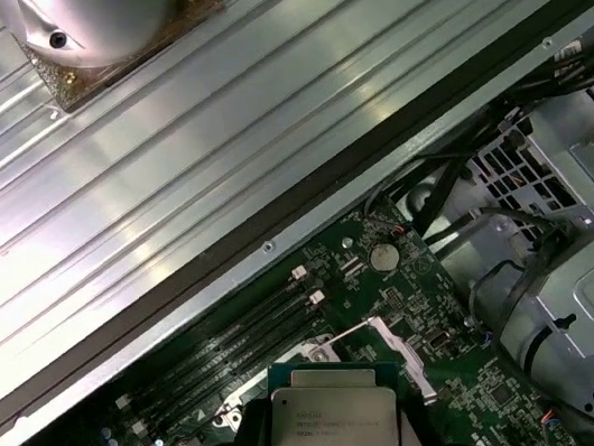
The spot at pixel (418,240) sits 316 millimeters from the camera.
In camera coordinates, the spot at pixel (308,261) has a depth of 318 millimeters.
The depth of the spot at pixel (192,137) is 362 millimeters.
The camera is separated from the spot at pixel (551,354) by 315 millimeters.
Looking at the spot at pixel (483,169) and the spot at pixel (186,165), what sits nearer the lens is the spot at pixel (483,169).
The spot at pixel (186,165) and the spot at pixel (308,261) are 130 millimeters apart.
